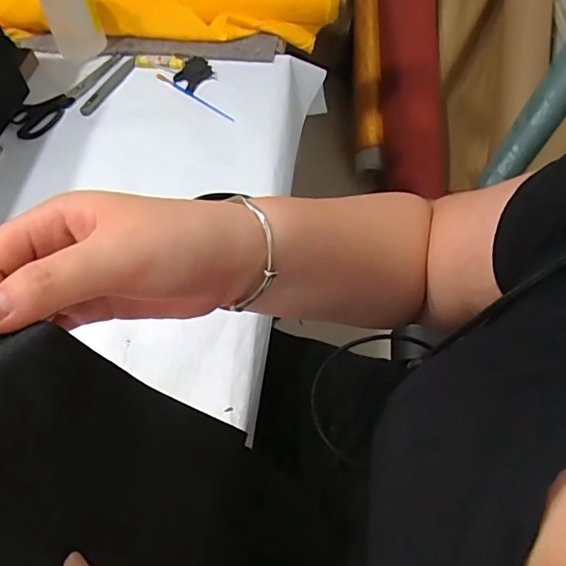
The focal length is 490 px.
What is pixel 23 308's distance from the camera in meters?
0.182

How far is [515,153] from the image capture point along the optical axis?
1.170m

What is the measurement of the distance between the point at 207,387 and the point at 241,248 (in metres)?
0.269

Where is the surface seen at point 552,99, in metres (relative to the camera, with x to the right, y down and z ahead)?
(0.549, -0.377, 1.028)

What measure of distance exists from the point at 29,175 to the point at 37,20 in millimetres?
325

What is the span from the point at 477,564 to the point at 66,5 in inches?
33.62

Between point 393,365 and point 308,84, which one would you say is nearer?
point 393,365

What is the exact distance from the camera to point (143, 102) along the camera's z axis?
0.704 m

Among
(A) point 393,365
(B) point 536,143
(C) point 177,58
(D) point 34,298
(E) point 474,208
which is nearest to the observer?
(D) point 34,298

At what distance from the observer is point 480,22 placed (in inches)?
58.20

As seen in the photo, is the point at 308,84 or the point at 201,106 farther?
the point at 308,84

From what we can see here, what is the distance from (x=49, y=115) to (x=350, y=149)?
3.278ft

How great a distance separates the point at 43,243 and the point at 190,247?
0.066 m

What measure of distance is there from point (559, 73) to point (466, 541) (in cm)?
101.5

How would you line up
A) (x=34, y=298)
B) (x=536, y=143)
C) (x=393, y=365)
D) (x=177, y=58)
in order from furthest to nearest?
1. (x=536, y=143)
2. (x=177, y=58)
3. (x=393, y=365)
4. (x=34, y=298)

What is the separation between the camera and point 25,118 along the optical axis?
2.275ft

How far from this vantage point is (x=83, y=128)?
686 millimetres

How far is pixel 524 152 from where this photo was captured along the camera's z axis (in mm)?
1153

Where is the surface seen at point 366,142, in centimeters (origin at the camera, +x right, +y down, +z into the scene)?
(25.3, -43.5, 152.2)

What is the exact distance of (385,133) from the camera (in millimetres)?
1540

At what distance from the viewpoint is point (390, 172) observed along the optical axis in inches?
63.64

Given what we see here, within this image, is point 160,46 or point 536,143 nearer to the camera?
point 160,46

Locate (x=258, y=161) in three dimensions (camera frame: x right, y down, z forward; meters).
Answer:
(-0.036, -0.173, 0.690)
